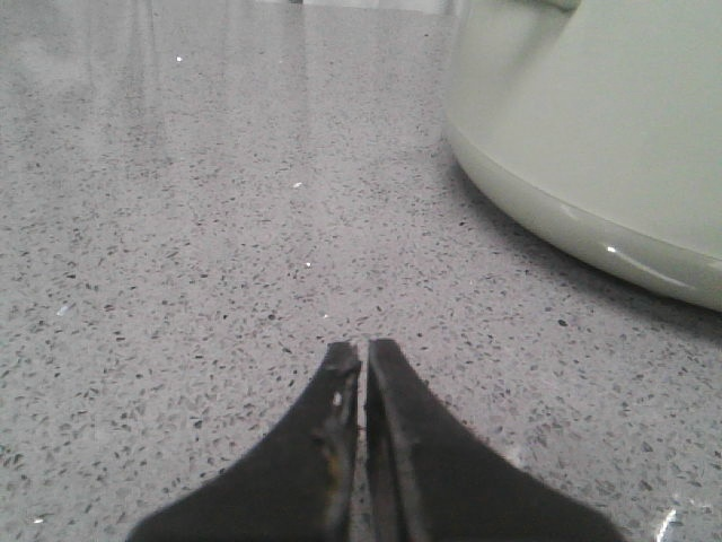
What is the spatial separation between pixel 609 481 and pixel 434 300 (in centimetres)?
8.2

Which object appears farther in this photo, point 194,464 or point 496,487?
point 194,464

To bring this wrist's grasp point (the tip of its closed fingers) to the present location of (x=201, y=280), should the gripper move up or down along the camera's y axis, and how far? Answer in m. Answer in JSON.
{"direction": "up", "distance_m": 0.021}

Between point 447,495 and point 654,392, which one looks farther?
point 654,392

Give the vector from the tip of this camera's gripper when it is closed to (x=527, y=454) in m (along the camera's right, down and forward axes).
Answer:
(0.048, 0.026, 0.043)

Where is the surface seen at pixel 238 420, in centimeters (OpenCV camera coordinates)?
(-3.5, 4.9, 16.1)

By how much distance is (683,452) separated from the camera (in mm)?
164

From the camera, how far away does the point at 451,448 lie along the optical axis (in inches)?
2.89

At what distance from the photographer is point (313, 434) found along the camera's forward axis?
7.5 centimetres

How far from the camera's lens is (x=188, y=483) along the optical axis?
0.14 m

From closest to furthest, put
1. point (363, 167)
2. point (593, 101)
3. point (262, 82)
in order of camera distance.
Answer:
point (593, 101) → point (363, 167) → point (262, 82)

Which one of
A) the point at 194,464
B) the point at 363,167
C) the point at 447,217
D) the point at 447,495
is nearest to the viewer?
the point at 447,495

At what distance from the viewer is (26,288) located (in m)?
0.20

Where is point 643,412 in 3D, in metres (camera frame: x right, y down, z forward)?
(0.088, 0.051, 0.175)

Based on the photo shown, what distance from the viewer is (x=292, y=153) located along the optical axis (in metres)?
0.30

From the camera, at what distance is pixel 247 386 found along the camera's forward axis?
0.561 feet

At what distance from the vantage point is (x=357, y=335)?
192mm

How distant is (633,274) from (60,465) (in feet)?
0.60

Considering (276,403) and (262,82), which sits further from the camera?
(262,82)

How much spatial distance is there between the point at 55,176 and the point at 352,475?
0.25 meters

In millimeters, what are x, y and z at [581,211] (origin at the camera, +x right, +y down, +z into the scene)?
(74, -12, 188)

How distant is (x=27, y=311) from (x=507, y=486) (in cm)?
18.0

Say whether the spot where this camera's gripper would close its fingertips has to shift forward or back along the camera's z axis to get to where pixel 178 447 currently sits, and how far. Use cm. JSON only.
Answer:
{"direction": "forward", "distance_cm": 3.6}

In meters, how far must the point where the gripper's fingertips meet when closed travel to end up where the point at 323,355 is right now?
0.07

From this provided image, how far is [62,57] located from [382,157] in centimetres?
26.0

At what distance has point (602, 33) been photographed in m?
0.17
